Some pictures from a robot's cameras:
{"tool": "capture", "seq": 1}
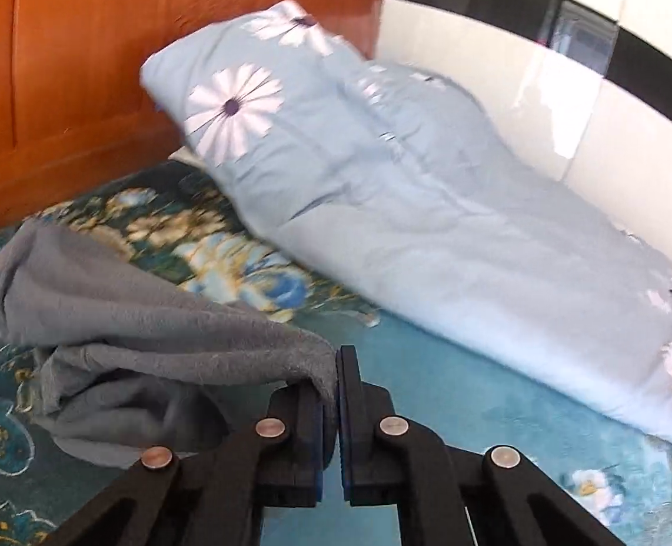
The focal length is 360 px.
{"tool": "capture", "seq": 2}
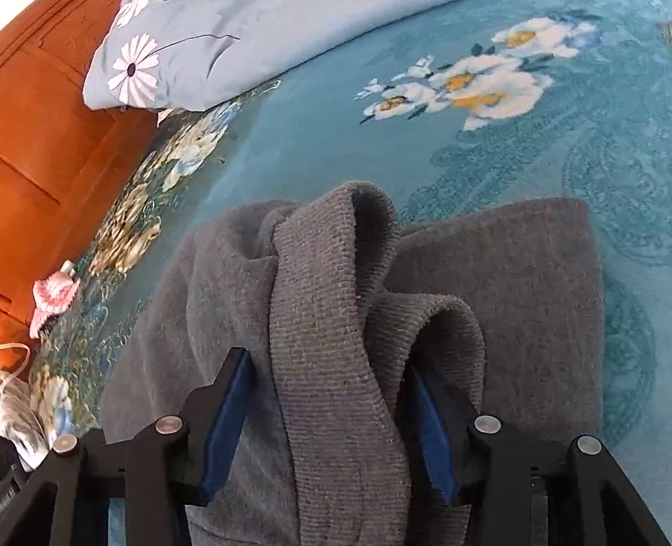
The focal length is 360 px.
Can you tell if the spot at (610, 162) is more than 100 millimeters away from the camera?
Yes.

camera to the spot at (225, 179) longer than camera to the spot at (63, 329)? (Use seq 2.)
No.

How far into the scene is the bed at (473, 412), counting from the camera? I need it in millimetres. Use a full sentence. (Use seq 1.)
The image puts the bed at (473, 412) at a depth of 373 millimeters.

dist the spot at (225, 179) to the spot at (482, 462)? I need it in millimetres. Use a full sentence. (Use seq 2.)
A straight line from the spot at (225, 179) to the spot at (482, 462) would be 407 millimeters long.

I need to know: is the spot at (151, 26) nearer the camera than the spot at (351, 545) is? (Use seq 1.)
No.

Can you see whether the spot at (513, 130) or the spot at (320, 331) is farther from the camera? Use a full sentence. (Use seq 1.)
Depth comparison of the spot at (513, 130) and the spot at (320, 331): the farther is the spot at (513, 130).

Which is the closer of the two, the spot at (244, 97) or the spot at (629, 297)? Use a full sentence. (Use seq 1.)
Out of the spot at (244, 97) and the spot at (629, 297), closest to the camera is the spot at (244, 97).

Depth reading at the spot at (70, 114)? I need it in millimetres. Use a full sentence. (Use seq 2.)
The distance between the lens and the spot at (70, 114) is 645 millimeters.

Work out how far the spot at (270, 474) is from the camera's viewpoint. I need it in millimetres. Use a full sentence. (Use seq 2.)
The image puts the spot at (270, 474) at a depth of 101 millimeters.

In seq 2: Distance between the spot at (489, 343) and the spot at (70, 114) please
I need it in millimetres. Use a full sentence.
The real-world distance between the spot at (489, 343) and the spot at (70, 114) is approximately 972 millimeters.

